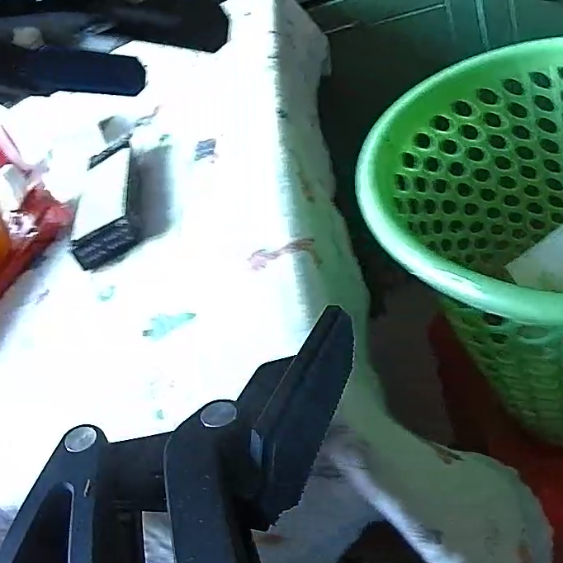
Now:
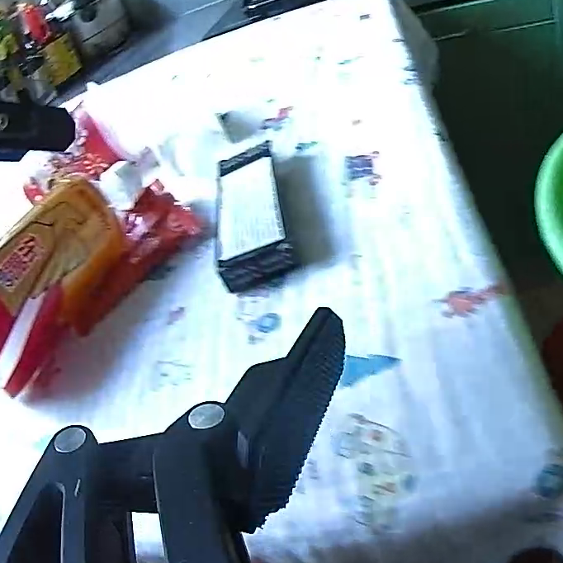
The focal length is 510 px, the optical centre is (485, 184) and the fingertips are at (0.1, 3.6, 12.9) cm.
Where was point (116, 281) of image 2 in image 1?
[3, 273]
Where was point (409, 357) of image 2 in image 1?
[204, 312]
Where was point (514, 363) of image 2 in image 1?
[296, 311]
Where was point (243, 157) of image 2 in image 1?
[108, 151]
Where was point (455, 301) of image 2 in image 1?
[255, 259]
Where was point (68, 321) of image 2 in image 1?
out of view
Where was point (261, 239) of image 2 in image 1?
[105, 219]
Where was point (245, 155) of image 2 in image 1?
[110, 149]
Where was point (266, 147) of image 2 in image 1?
[126, 139]
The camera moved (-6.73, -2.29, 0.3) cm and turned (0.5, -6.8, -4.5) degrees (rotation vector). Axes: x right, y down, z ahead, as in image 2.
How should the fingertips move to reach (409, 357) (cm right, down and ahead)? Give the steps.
In image 1: (204, 312)
Lens distortion: too large to triangulate
Estimated depth ≈ 19.7 cm
Right of the camera ≈ -3.1 cm
Down from the camera ≈ 7.0 cm
From the fingertips = (right, down, depth) - fingertips = (-3.1, 7.0, 19.7) - (0.1, 3.6, 12.9) = (-3.2, 3.4, 6.8) cm
Between the fingers? no
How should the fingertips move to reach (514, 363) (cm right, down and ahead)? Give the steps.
In image 1: (296, 311)
Lens distortion: too large to triangulate
Estimated depth ≈ 18.8 cm
Right of the camera ≈ 1.1 cm
Down from the camera ≈ 6.9 cm
From the fingertips = (right, down, depth) - fingertips = (1.1, 6.9, 18.8) - (0.1, 3.6, 12.9) = (1.0, 3.3, 5.9) cm
Between the fingers? no
